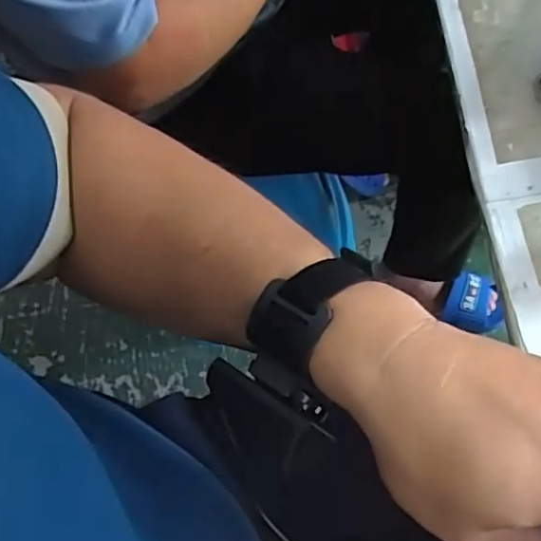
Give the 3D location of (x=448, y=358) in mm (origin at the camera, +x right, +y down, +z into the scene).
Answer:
(74, 37, 235)

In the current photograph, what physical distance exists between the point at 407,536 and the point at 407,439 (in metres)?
0.178

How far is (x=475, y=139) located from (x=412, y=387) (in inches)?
10.16

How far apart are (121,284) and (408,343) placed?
6.28 inches

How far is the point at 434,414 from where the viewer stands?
8.76 inches

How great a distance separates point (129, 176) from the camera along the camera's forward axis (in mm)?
305

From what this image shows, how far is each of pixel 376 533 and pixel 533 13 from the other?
16.18 inches

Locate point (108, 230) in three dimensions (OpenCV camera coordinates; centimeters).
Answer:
(-7.8, -1.9, 31.6)

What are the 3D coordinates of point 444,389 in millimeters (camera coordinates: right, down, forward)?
(70, 48, 225)

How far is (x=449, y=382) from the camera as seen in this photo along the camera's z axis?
0.746 ft

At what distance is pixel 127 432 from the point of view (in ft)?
1.181

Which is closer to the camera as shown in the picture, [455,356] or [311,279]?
[455,356]

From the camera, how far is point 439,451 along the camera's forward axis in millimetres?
221

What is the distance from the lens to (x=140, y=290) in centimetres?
32.2

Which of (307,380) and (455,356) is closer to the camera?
(455,356)

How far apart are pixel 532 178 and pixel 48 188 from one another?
300 millimetres

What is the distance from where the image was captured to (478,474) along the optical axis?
0.215m

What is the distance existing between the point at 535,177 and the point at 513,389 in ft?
0.705

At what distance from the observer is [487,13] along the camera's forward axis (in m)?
0.476

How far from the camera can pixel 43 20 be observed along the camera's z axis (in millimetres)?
476
